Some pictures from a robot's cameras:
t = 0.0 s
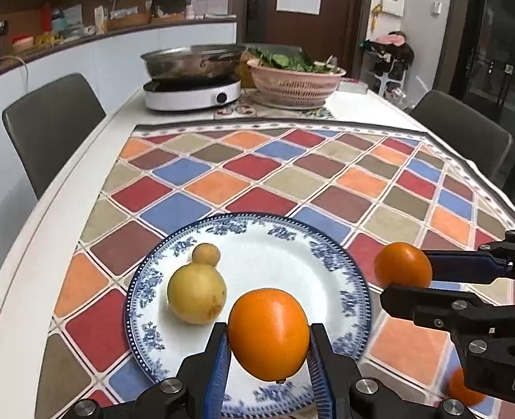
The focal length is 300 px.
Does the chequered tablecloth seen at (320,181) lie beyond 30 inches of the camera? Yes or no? no
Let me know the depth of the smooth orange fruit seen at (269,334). 4.0 inches
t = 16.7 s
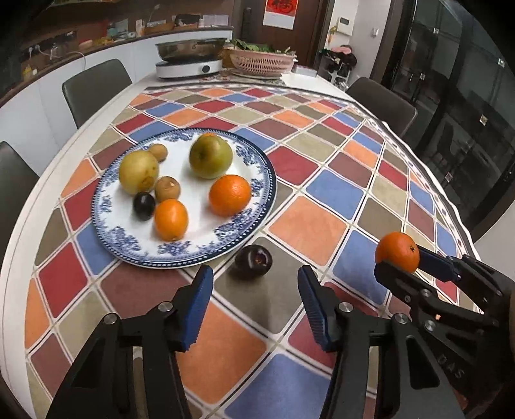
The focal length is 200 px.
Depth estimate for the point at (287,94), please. 18.5 inches
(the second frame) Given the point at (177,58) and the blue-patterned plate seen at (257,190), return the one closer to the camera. the blue-patterned plate seen at (257,190)
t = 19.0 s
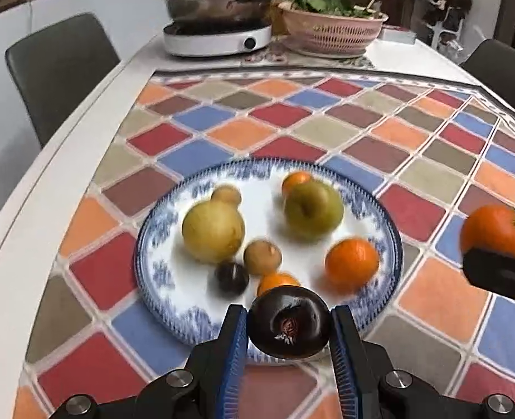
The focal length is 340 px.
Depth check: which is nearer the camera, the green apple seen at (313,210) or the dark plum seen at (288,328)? the dark plum
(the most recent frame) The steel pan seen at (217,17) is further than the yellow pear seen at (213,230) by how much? 15.0 inches
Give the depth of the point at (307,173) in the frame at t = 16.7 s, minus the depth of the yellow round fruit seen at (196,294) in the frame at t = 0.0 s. 1.8 inches
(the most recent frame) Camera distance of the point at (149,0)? 60.2 inches
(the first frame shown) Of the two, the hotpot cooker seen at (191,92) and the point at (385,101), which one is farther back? the point at (385,101)
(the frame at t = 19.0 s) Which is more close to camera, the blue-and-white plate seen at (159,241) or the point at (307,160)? the blue-and-white plate seen at (159,241)
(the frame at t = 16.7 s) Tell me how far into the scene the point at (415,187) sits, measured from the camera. 11.5 inches
